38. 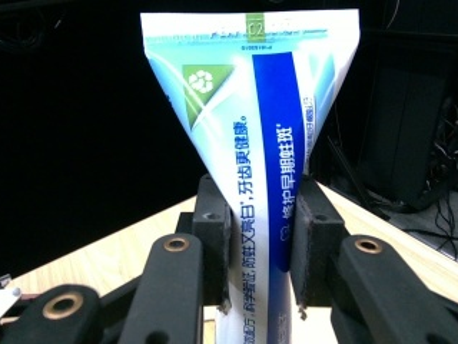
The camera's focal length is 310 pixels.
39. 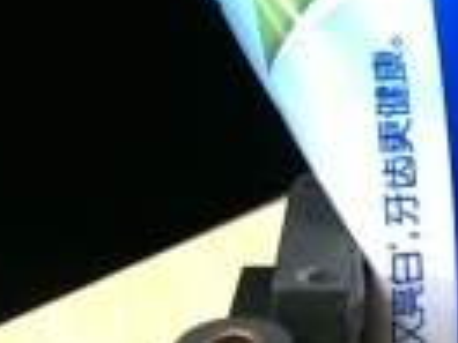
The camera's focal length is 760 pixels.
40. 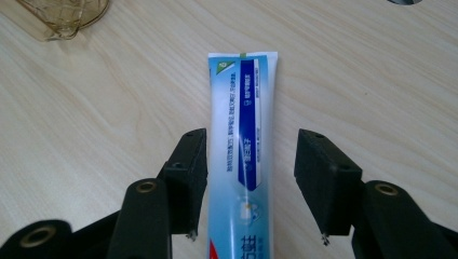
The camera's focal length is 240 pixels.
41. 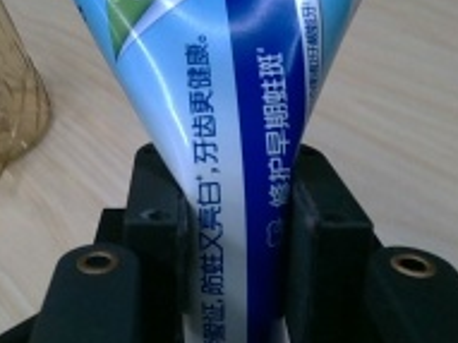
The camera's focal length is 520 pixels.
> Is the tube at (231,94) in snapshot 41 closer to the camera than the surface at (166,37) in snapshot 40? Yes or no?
yes
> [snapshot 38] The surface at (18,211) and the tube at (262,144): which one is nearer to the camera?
tube at (262,144)
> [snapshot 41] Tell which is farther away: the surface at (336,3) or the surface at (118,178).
surface at (118,178)
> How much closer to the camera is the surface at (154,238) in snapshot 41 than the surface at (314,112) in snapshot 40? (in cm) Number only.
11.1
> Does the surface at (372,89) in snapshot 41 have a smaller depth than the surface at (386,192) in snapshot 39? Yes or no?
no
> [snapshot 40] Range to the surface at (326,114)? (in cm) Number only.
18.4
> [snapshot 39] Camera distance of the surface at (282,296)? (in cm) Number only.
7.4
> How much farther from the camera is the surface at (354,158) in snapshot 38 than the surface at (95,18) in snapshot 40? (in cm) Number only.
120.4
